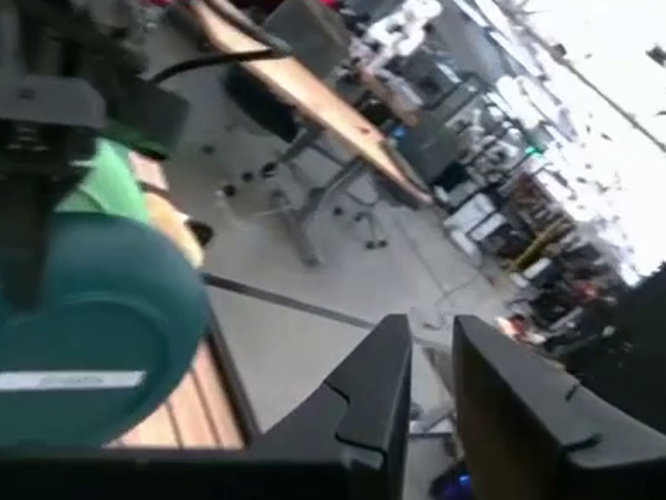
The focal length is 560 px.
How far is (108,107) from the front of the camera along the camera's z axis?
0.307 meters

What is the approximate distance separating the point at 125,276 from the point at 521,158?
5.350m

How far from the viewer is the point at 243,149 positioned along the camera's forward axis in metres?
3.655

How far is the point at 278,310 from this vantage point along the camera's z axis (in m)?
2.772

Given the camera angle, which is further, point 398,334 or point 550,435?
point 398,334

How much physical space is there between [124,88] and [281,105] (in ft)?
9.345

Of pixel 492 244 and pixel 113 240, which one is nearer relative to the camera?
pixel 113 240

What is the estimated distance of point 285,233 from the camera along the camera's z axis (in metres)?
3.458

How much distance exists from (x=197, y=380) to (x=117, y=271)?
408 millimetres

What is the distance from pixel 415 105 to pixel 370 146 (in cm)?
87.9

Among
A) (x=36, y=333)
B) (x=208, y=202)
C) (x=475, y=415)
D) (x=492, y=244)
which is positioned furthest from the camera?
(x=492, y=244)

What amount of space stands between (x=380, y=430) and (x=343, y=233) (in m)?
4.222

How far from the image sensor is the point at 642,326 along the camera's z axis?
261.1cm

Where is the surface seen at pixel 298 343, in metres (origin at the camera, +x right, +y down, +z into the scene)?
(-0.158, 0.449, 2.709)

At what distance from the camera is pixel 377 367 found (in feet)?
0.258

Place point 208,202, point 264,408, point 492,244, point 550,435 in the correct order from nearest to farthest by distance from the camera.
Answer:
point 550,435 < point 264,408 < point 208,202 < point 492,244

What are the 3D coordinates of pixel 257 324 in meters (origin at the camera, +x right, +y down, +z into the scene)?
(-0.334, 0.335, 2.549)

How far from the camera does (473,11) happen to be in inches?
196.86

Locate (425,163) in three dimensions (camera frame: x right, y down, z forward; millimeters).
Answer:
(735, -682, 4296)

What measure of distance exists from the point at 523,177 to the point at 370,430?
557.4 centimetres

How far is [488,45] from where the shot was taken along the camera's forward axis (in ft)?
16.428

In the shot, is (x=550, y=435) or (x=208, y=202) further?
(x=208, y=202)

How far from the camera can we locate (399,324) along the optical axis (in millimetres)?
98
